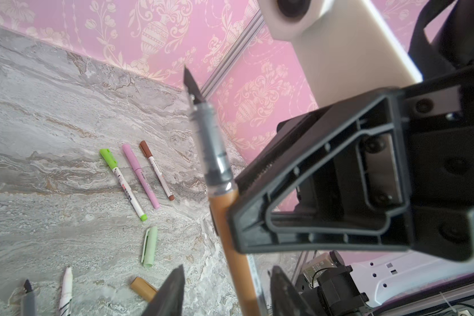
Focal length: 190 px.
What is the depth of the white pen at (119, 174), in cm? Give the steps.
Actual size ≈ 13.9 cm
Edges: (103, 148), (146, 219)
Size in pixels = √((146 − 103)² + (219 − 148)²) = 83 px
Distance from the camera = focal length × actual size ÷ size in pixels = 190 × 13.9 ÷ 83 = 31.8 cm
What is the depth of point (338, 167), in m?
0.090
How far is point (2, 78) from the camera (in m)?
0.299
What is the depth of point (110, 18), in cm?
47.5
